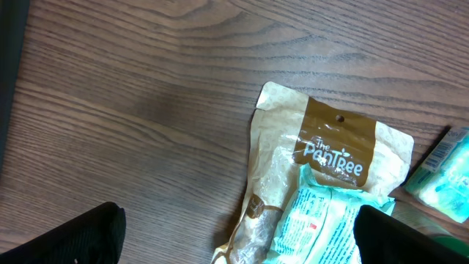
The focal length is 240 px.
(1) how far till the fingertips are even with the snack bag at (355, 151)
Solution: 11.0 cm
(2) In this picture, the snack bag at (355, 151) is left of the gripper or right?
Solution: Right
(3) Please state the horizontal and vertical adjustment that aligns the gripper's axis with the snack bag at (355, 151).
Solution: Right by 10.7 cm and down by 3.5 cm
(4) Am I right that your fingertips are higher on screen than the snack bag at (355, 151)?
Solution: No
